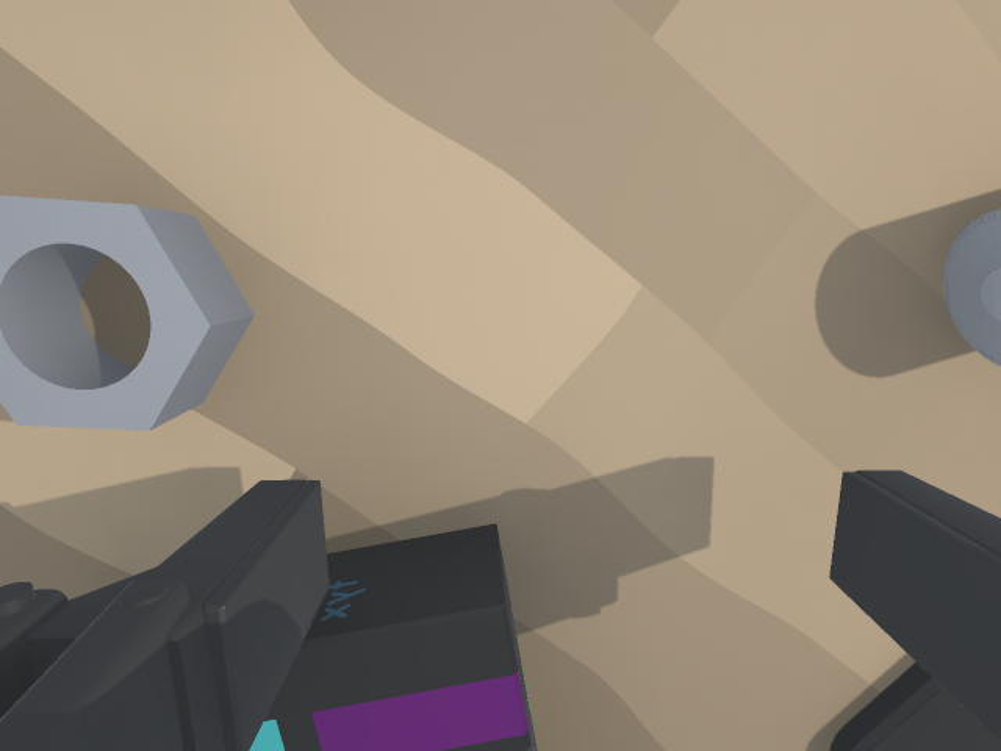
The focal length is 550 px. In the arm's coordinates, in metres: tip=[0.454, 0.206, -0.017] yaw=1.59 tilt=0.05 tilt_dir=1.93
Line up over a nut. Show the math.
Nut: at (58, 335)
Going straight down, the gripper lands at: (560, 481)
Offset right in the image ≈ -0.097 m
Offset up in the image ≈ 0.037 m
Image right, in the arm's axes = (cos(yaw), sin(yaw)) = (cos(1.59), sin(1.59)) = (-0.019, 1.000)
Image up, in the arm's axes = (-sin(yaw), cos(yaw)) = (-1.000, -0.019)
Move = offset right · image right + offset up · image up = -0.097 · (-0.019, 1.000) + 0.037 · (-1.000, -0.019) = (-0.035, -0.098) m
New position = tip + move = (0.454, 0.206) + (-0.035, -0.098) = (0.419, 0.108) m
Distance to move = √((-0.035)² + (-0.098)²) = 0.104 m
Lined up already (within 0.02 m)? 0.104 ≥ 0.02, so no
